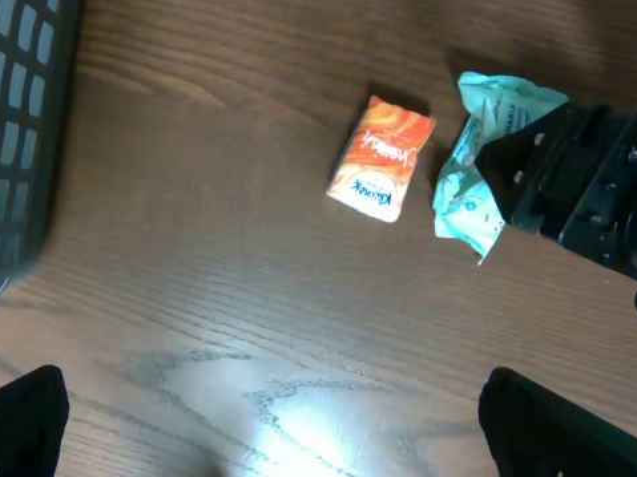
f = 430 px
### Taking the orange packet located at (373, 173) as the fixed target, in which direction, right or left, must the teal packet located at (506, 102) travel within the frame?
left

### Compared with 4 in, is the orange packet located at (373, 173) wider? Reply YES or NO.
NO

